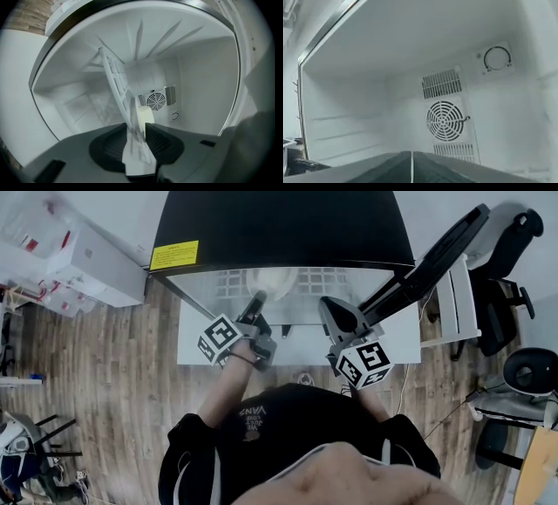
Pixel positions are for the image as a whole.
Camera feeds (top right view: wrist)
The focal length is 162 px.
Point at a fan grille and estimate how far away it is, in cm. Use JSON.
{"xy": [447, 119], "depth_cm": 30.2}
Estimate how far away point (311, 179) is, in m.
0.062
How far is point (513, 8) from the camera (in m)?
0.173
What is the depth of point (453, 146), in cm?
29.4
